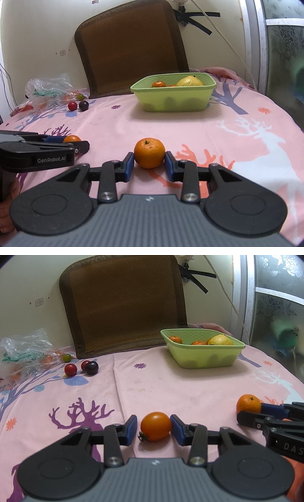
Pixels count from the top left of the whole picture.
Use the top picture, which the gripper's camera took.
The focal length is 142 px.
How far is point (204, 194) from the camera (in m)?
0.110
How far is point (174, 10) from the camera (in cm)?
36.7
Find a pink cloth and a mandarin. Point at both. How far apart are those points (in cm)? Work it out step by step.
Pink cloth: at (237, 133), depth ≈ 18.3 cm
Mandarin: at (150, 153), depth ≈ 13.4 cm
Gap across the image ≈ 13.3 cm
Depth gap = 18.3 − 13.4 = 4.9 cm
Total distance = √(gap across the image² + depth gap²) = √(13.3² + 4.9²) = 14.2 cm
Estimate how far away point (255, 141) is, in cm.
15.7
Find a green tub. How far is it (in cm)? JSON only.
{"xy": [174, 98], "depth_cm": 25.3}
